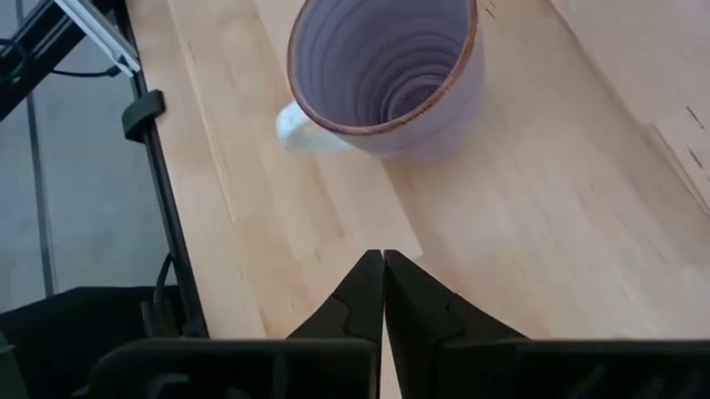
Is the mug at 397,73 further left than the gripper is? No
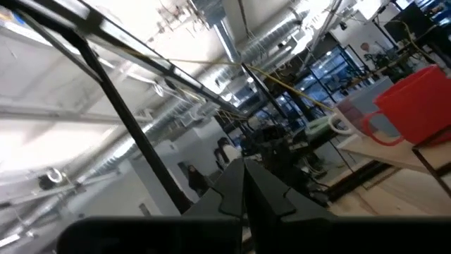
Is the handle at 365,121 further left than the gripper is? No
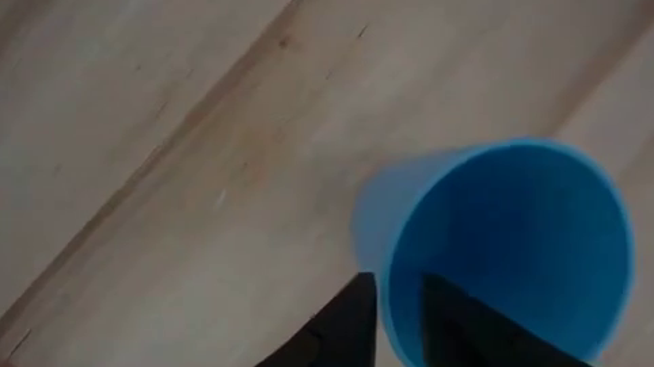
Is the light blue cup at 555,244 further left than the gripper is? No
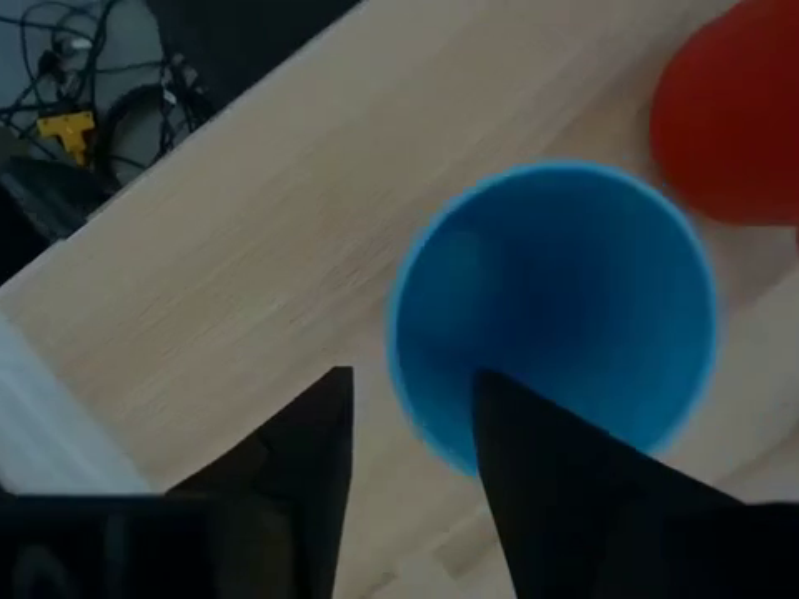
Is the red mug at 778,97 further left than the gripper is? No
